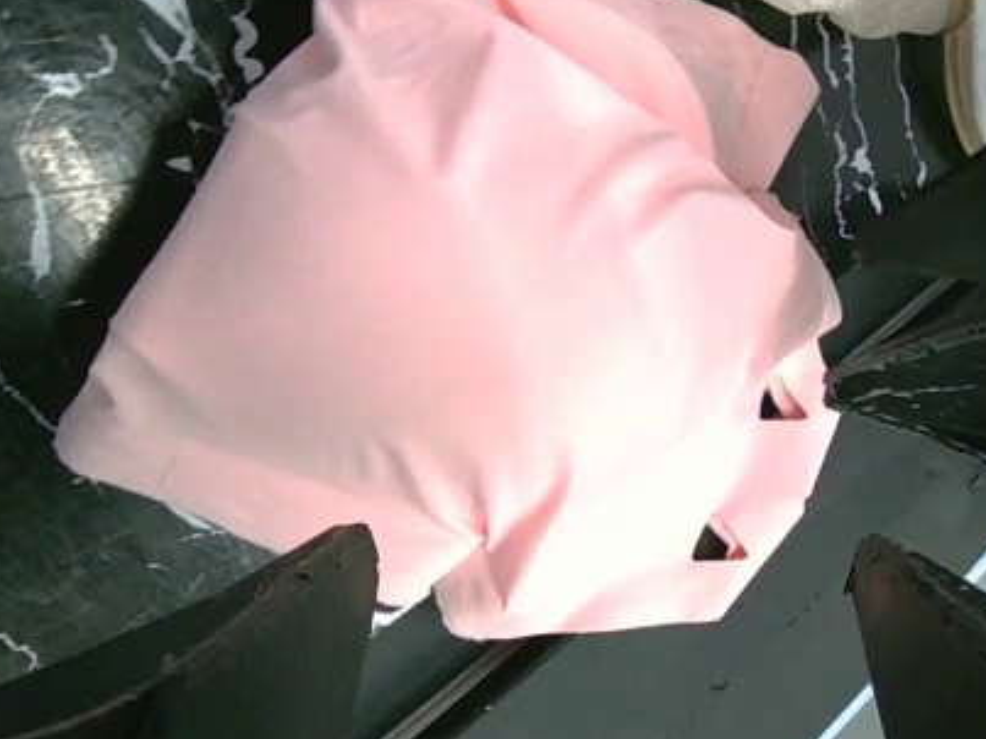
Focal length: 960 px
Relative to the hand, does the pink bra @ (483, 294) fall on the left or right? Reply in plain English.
Relative to the end effector, the pink bra @ (483, 294) falls on the left.
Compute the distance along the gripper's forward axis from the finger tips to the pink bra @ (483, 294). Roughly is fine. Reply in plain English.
In the gripper's forward direction, the gap from the tips to the pink bra @ (483, 294) measures 6 centimeters.
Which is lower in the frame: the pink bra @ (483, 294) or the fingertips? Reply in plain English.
In the frame, the fingertips appear lower than the pink bra @ (483, 294).
